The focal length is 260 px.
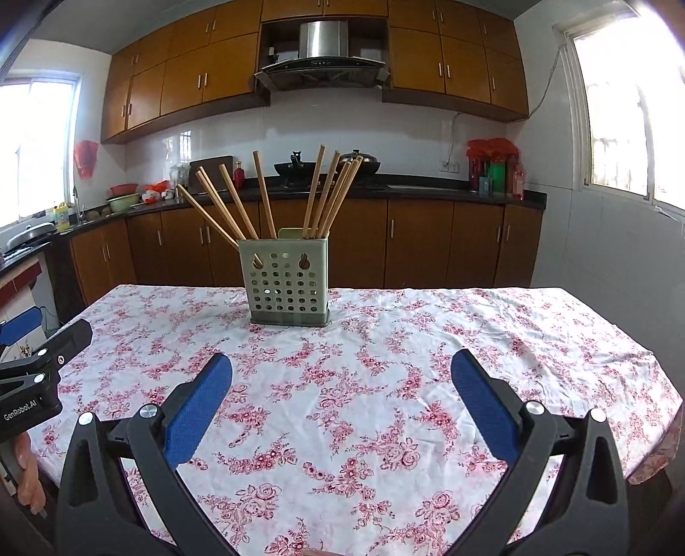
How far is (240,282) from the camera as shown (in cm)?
164.5

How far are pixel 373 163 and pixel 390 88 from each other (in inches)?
22.42

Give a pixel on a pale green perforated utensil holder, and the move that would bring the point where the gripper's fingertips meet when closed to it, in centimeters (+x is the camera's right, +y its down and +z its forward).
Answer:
[286, 285], offset (-8.4, -2.6, 25.7)

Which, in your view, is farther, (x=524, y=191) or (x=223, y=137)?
(x=223, y=137)

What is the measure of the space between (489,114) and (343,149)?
4.140 ft

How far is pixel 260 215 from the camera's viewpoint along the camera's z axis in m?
1.491

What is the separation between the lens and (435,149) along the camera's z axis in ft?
6.044

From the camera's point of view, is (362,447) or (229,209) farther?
(229,209)

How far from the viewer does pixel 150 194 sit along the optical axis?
5.803ft

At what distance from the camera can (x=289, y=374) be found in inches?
12.04

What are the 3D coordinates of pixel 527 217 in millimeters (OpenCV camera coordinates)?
(1277, -414, 1459)

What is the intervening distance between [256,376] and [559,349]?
0.458 metres

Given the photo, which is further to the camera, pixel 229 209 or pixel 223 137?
pixel 223 137

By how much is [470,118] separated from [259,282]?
224.1 centimetres

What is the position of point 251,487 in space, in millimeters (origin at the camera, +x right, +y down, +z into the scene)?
(-77, 178, 161)

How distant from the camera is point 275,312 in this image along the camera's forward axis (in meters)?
0.407

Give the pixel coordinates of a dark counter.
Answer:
(428,188)

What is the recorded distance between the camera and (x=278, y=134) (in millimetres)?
1815

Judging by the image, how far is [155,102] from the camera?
4.334 feet

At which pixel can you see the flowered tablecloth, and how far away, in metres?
[385,364], 0.325 metres
